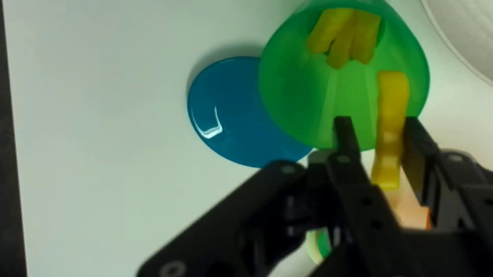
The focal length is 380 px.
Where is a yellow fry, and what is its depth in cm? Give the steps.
Pixel: (392, 130)
Opposite edges: (376, 130), (402, 132)
Apparent size = sqrt((402 - 376)^2 + (132 - 130)^2) = 26 px
Physical size: about 1.1 cm
Distance from the camera = focal length * physical size / apparent size = 380 * 1.1 / 26 = 16.1 cm
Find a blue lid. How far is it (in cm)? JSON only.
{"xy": [233, 113], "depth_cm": 28.1}
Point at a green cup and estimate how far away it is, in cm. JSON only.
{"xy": [296, 88], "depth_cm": 21.0}
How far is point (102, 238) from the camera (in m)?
0.399
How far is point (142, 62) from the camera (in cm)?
27.5
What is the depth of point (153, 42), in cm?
26.6
